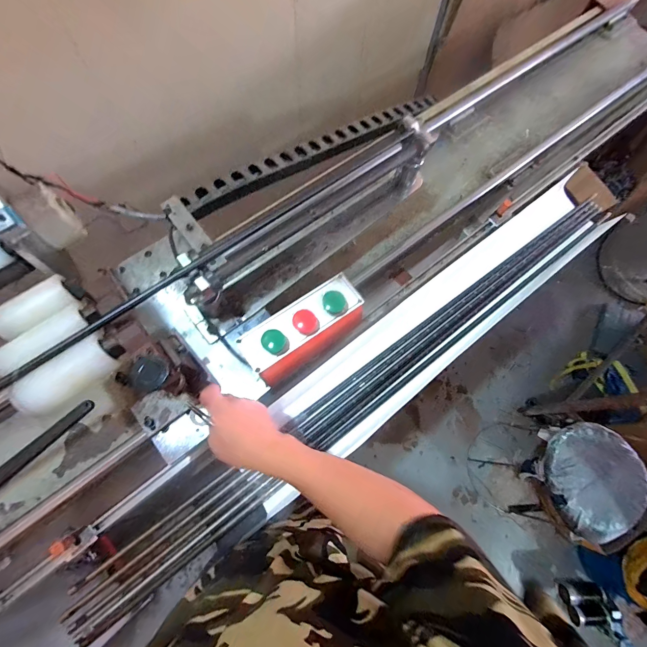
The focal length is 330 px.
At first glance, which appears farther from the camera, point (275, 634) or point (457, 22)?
point (457, 22)

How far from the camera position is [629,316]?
1374 millimetres

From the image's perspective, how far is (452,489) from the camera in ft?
4.087

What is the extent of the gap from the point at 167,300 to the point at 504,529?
4.599 ft

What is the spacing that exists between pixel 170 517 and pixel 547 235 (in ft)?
3.041

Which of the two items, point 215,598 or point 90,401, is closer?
point 215,598

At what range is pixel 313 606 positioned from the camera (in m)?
0.258

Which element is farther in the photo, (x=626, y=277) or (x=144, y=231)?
(x=626, y=277)

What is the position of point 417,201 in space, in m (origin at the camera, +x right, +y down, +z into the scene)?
(0.243, -0.309, 0.847)

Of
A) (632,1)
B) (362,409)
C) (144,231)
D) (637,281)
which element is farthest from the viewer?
(637,281)

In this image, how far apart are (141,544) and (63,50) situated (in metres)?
1.059

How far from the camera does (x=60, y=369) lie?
473 mm

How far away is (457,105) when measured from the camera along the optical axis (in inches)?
37.50

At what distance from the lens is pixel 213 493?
1.791 ft

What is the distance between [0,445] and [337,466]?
686 mm

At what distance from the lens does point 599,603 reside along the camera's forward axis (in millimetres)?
984

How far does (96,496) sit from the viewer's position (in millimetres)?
657

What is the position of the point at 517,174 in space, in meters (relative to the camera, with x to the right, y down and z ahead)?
(0.523, -0.394, 0.879)

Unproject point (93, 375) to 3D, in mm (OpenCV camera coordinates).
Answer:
(-340, 79, 497)

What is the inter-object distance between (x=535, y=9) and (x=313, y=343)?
2.216 meters

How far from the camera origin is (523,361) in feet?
4.399

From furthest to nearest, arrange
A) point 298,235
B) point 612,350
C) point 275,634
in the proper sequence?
1. point 612,350
2. point 298,235
3. point 275,634

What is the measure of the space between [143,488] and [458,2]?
1.952 meters
